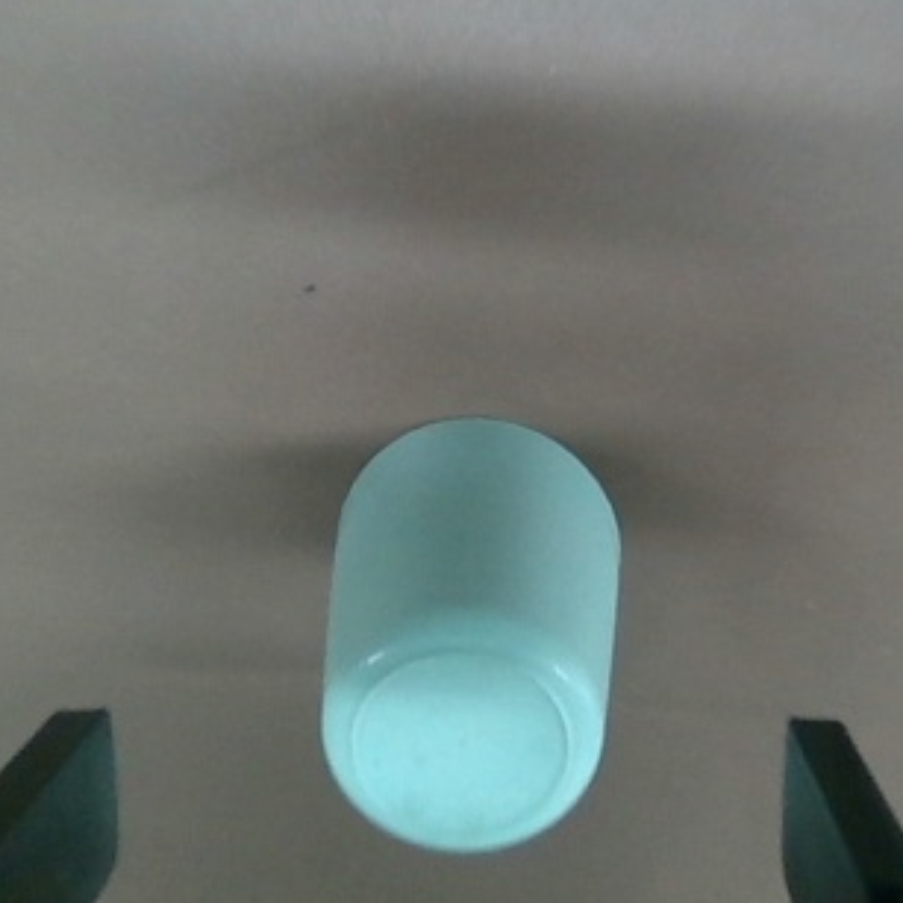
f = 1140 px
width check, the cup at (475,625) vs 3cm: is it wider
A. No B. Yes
B
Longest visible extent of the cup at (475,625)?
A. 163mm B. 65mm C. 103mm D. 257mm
C
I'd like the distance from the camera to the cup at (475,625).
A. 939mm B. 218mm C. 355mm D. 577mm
B
